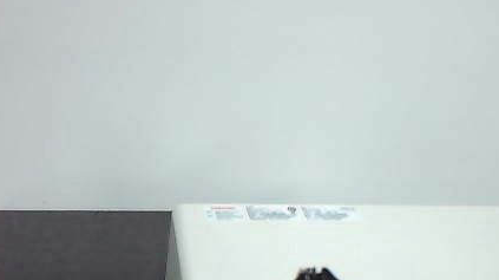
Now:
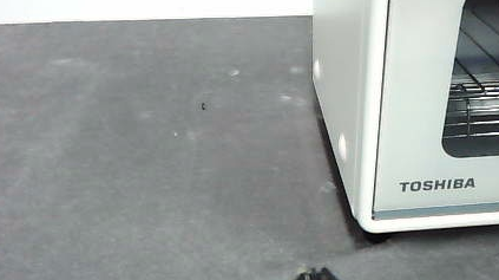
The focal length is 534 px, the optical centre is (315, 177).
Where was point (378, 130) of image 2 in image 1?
out of view
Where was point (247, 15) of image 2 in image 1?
[108, 212]
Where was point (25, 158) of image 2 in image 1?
out of view
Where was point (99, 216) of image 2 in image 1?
out of view
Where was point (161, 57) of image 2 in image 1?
[18, 277]
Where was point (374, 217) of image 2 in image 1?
out of view
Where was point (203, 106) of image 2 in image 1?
out of view
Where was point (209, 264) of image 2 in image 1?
out of view
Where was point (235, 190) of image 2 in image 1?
out of view
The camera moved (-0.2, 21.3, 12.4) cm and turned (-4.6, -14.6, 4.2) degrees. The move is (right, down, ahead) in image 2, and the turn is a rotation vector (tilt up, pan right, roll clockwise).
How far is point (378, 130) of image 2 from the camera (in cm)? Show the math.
Same point in image 1: out of view, so can't triangulate
Estimated depth ≈ 25.9 cm
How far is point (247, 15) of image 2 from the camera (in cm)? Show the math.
Same point in image 1: (108, 212)
Lens distortion: small
Corrected for the turn = (108, 212) rotated by (4.6, 14.6, -4.2) degrees = (255, 177)
Disparity in y = 177 - 15 = 162 px
Pixels from centre = 177 - 177 = 0 px
Depth = (focal length * move down - pixels from centre * move ahead) / disparity = (534 * 21.3 - 0 * 12.4) / 162 = (11374.2 - 0) / 162 = 11374.2 / 162 = 70.2 cm
